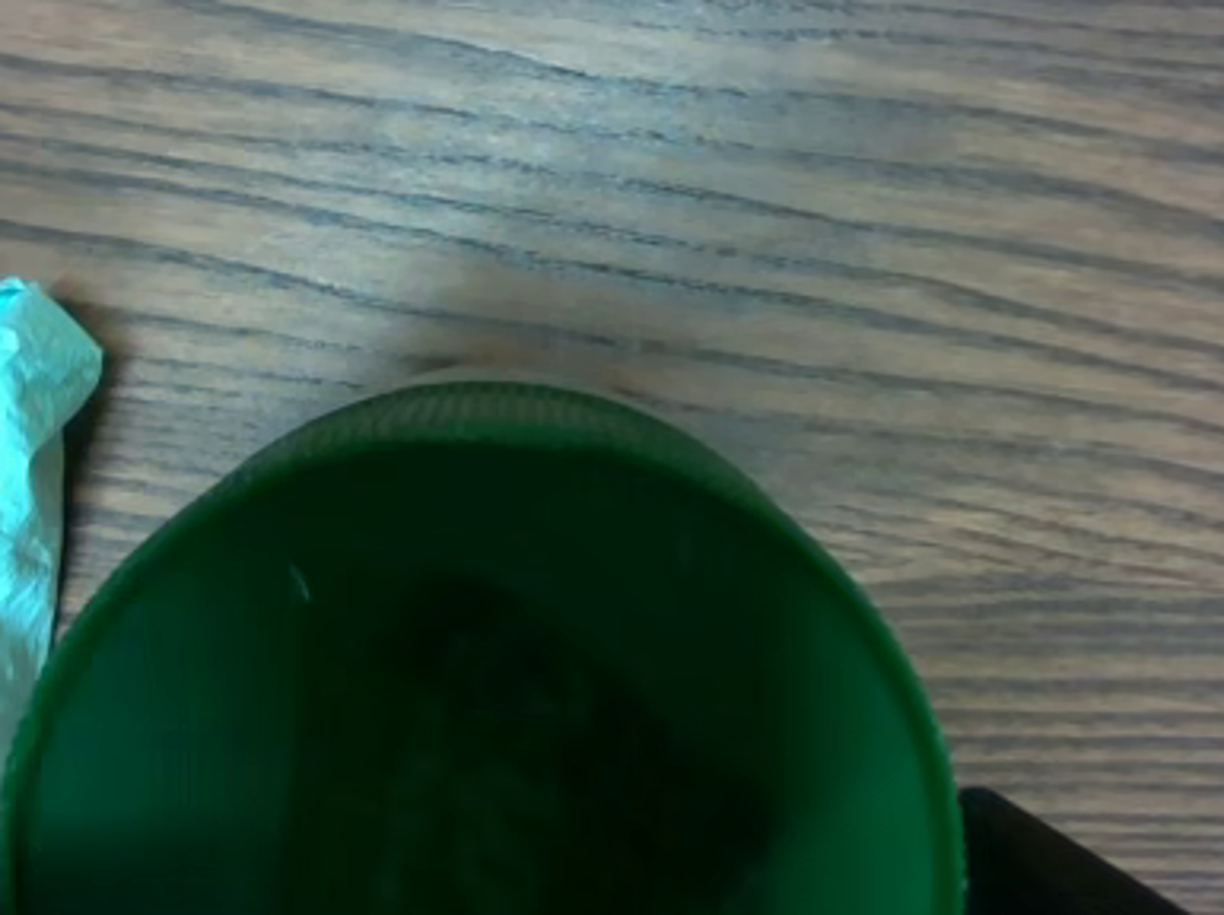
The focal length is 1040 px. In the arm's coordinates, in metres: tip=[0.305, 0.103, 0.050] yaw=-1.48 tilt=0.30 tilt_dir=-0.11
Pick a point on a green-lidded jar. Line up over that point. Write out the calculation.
Green-lidded jar: pixel (475, 770)
Going straight down, the gripper lands at: (539, 837)
Gap right in the picture ≈ -0.005 m
Gap up in the picture ≈ 0.019 m
Picture right, in the arm's axes = (cos(yaw), sin(yaw)) = (cos(-1.48), sin(-1.48)) = (0.091, -0.996)
Picture up, in the arm's axes = (-sin(yaw), cos(yaw)) = (0.996, 0.091)
Move = gap right × picture right + gap up × picture up = -0.005 × (0.091, -0.996) + 0.019 × (0.996, 0.091) = (0.018, 0.007) m
New position = tip + move = (0.305, 0.103) + (0.018, 0.007) = (0.323, 0.110) m
Length of the move = √(0.018² + 0.007²) = 0.019 m
Already lined up (within 0.02 m)? 0.019 < 0.02, so yes
